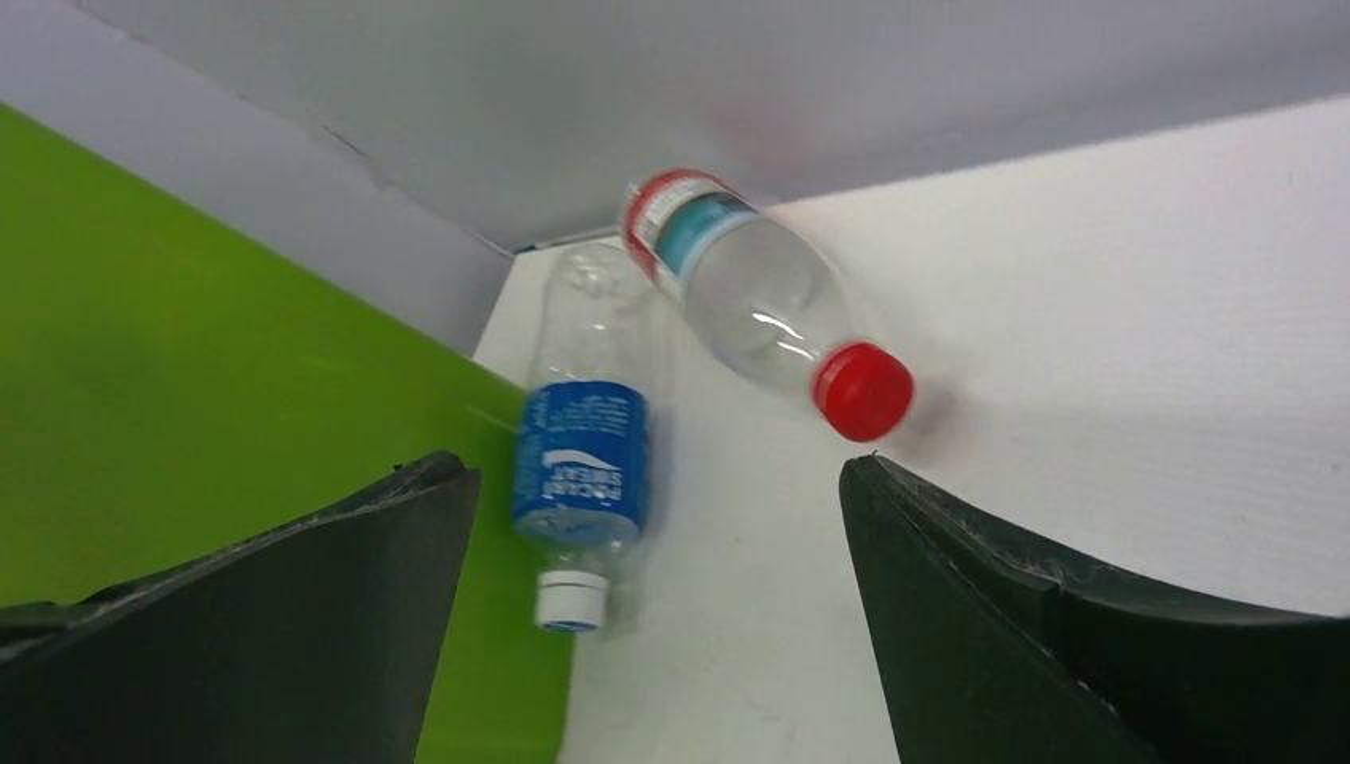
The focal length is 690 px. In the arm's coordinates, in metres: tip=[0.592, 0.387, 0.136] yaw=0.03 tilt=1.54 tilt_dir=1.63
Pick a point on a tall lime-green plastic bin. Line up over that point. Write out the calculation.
Tall lime-green plastic bin: pixel (199, 366)
Where the gripper would land: (943, 607)
Offset right in the picture ≈ -0.181 m
Offset up in the picture ≈ 0.090 m
Picture right, in the arm's axes = (cos(yaw), sin(yaw)) = (cos(0.03), sin(0.03)) = (1.000, 0.030)
Picture up, in the arm's axes = (-sin(yaw), cos(yaw)) = (-0.030, 1.000)
Move = offset right · picture right + offset up · picture up = -0.181 · (1.000, 0.030) + 0.090 · (-0.030, 1.000) = (-0.184, 0.085) m
Target = tip + move = (0.592, 0.387) + (-0.184, 0.085) = (0.408, 0.472) m
Distance to move = √((-0.184)² + 0.085²) = 0.203 m
Lined up before the move (within 0.02 m)? 0.203 ≥ 0.02, so no
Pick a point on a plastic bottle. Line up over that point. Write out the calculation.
Plastic bottle: pixel (737, 269)
Where the gripper would land: (943, 607)
Offset right in the picture ≈ -0.029 m
Offset up in the picture ≈ 0.138 m
Picture right, in the arm's axes = (cos(yaw), sin(yaw)) = (cos(0.03), sin(0.03)) = (1.000, 0.030)
Picture up, in the arm's axes = (-sin(yaw), cos(yaw)) = (-0.030, 1.000)
Move = offset right · picture right + offset up · picture up = -0.029 · (1.000, 0.030) + 0.138 · (-0.030, 1.000) = (-0.033, 0.137) m
Target = tip + move = (0.592, 0.387) + (-0.033, 0.137) = (0.559, 0.524) m
Distance to move = √((-0.033)² + 0.137²) = 0.141 m
Lined up before the move (within 0.02 m)? 0.141 ≥ 0.02, so no
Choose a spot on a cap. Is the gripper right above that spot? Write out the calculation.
Cap: pixel (865, 381)
Where the gripper would land: (943, 607)
Offset right in the picture ≈ 0.011 m (measured parallel to the ground, though from here the point appears left of the landing spot)
Offset up in the picture ≈ 0.063 m
Picture right, in the arm's axes = (cos(yaw), sin(yaw)) = (cos(0.03), sin(0.03)) = (1.000, 0.030)
Picture up, in the arm's axes = (-sin(yaw), cos(yaw)) = (-0.030, 1.000)
Move = offset right · picture right + offset up · picture up = 0.011 · (1.000, 0.030) + 0.063 · (-0.030, 1.000) = (0.009, 0.063) m
Target = tip + move = (0.592, 0.387) + (0.009, 0.063) = (0.601, 0.450) m
Distance to move = √(0.009² + 0.063²) = 0.064 m
Lined up (within 0.02 m)? 0.064 ≥ 0.02, so no
